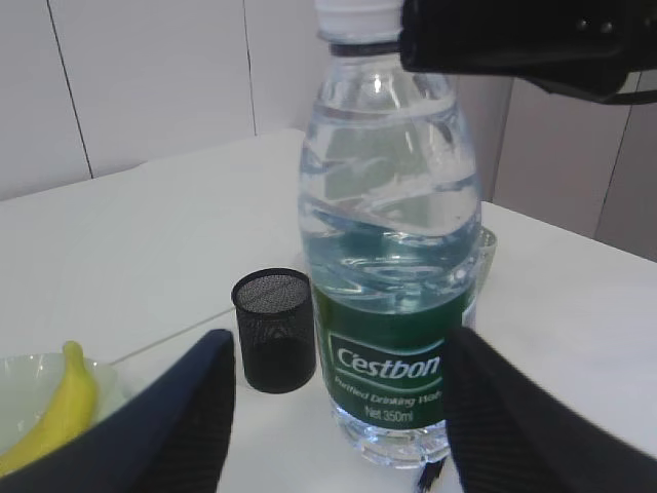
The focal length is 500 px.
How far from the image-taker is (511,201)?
1.98m

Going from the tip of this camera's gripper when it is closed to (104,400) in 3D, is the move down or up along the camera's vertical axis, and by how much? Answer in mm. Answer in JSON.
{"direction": "down", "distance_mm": 126}

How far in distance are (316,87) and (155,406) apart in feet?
4.25

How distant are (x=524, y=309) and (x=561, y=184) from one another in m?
1.34

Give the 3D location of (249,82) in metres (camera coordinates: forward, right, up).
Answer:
(1.182, -0.184, 0.342)

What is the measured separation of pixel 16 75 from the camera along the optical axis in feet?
2.91

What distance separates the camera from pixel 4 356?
58.5 centimetres

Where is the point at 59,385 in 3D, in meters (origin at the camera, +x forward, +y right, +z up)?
(0.494, -0.261, -0.151)

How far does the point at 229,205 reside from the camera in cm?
91.7

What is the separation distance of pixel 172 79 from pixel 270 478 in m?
0.86

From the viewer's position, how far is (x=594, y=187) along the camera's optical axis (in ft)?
5.69

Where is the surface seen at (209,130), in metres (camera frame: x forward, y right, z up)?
(1.163, -0.273, 0.226)

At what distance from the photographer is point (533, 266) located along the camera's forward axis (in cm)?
72.2

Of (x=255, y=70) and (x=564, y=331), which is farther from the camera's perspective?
(x=255, y=70)

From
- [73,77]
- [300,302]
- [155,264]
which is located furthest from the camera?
[73,77]

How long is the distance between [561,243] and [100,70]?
87.2 centimetres

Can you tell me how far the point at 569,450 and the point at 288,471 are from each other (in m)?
0.42

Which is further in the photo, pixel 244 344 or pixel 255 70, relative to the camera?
pixel 255 70

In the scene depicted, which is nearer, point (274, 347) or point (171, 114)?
point (274, 347)

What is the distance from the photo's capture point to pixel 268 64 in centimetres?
119.5

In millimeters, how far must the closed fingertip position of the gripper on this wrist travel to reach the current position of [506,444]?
47

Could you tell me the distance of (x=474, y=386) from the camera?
95 mm

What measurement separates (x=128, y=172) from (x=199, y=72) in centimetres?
26.1

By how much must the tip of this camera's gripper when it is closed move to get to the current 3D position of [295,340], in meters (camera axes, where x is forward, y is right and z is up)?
(0.384, -0.036, -0.079)

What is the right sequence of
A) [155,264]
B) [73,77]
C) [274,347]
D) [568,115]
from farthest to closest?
1. [568,115]
2. [73,77]
3. [155,264]
4. [274,347]

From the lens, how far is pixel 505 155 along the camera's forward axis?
1.93 meters

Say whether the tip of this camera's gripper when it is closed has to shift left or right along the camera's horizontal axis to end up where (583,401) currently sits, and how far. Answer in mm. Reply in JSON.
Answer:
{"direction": "right", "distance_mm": 251}
